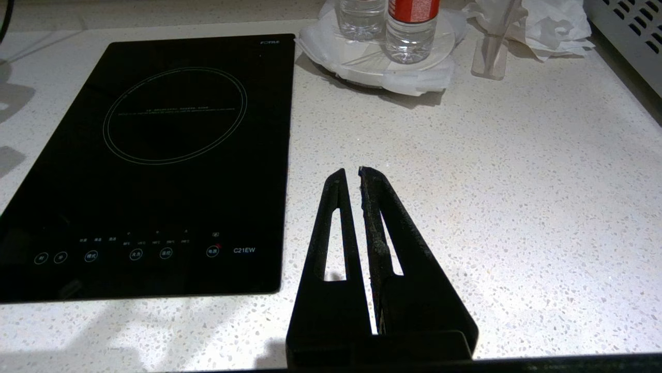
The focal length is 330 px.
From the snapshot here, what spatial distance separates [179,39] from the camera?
1.824 ft

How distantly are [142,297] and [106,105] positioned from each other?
30.0 cm

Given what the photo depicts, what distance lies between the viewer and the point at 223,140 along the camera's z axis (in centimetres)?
41.9

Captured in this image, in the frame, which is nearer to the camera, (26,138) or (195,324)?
(195,324)

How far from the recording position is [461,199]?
36.6cm

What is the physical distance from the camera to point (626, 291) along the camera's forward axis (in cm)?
30.4

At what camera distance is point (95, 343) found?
29.1 cm

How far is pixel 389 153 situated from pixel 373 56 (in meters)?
0.154

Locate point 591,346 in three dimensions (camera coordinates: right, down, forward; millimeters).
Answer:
(218, 132, 280)

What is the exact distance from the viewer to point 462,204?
1.188 feet

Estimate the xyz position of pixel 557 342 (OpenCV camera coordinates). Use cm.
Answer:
(19.0, 13.0, 28.1)

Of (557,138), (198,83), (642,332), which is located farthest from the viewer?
(198,83)

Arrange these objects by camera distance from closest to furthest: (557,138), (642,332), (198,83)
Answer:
1. (642,332)
2. (557,138)
3. (198,83)

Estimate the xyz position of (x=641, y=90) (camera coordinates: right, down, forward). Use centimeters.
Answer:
(42.5, -13.6, 45.8)

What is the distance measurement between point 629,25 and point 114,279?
0.700 metres

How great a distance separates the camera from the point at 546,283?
31.1 centimetres

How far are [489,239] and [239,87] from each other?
379 mm

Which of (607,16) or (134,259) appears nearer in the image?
(134,259)

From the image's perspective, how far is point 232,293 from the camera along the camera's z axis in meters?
0.310

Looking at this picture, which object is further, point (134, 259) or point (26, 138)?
point (26, 138)

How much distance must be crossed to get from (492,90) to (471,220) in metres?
0.220

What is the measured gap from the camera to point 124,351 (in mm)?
287

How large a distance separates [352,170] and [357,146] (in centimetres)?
3.9
